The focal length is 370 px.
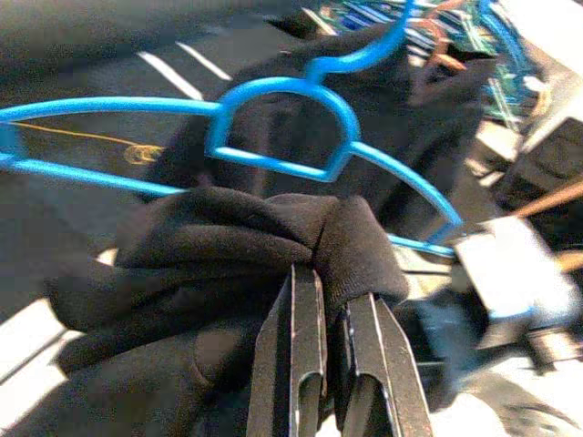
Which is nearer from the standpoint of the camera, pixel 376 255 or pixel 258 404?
pixel 258 404

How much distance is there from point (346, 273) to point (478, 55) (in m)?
0.429

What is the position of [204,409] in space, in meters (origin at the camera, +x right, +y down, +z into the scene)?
(-0.027, 0.057, 0.110)

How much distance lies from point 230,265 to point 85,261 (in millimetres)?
66

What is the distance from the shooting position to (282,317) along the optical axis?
0.076m

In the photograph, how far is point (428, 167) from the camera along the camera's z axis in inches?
20.58

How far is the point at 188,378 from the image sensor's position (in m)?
0.110

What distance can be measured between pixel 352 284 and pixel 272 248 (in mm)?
32

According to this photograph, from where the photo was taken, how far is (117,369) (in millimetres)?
123

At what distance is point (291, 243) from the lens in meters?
0.106

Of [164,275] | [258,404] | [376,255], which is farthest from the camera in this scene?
[164,275]

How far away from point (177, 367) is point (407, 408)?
0.078m

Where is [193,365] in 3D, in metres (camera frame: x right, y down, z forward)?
(-0.030, 0.044, 0.111)

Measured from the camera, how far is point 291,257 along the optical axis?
0.104 m

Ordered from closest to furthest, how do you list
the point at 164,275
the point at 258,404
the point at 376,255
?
1. the point at 258,404
2. the point at 376,255
3. the point at 164,275

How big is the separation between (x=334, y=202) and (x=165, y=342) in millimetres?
72

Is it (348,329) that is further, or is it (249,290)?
(249,290)

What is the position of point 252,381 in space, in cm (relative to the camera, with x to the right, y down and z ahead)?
(-0.7, 3.0, 6.7)

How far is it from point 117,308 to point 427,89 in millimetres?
385

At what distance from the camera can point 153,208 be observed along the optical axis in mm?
136

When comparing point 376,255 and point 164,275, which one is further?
point 164,275

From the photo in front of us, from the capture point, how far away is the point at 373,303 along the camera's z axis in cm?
7.8

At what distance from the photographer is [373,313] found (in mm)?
75
